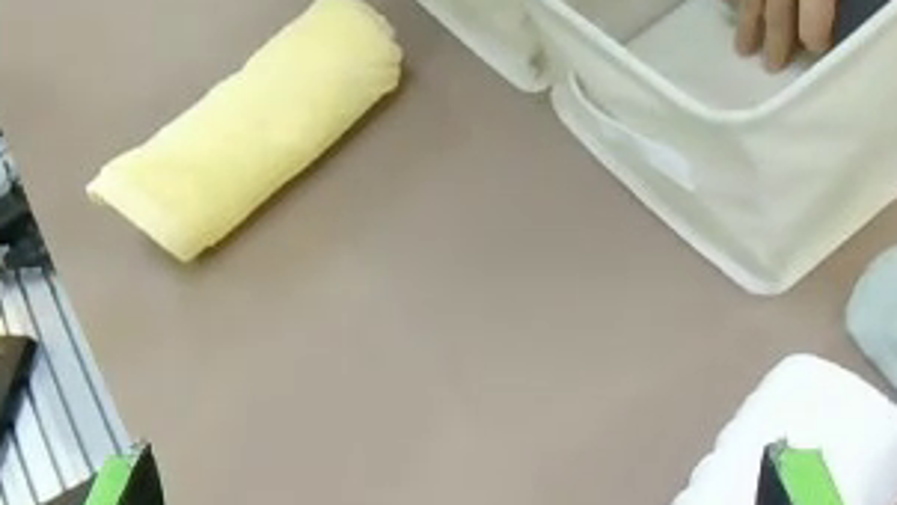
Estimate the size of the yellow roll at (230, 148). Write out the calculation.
True span ≈ 21.7 cm
Opposite edges: (136, 224), (388, 25)
Span in the image = √((388 - 136)² + (224 - 25)²) = 321 px
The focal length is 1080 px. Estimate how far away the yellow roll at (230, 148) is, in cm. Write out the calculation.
Depth = focal length × true span / span in the image = 1080 × 21.7 / 321 = 73.0 cm
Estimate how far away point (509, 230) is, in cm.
66.2
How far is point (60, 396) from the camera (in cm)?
91.6
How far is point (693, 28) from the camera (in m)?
0.698
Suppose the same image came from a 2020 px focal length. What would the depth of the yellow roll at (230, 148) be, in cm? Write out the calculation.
Depth = focal length × true span / span in the image = 2020 × 21.7 / 321 = 136.6 cm
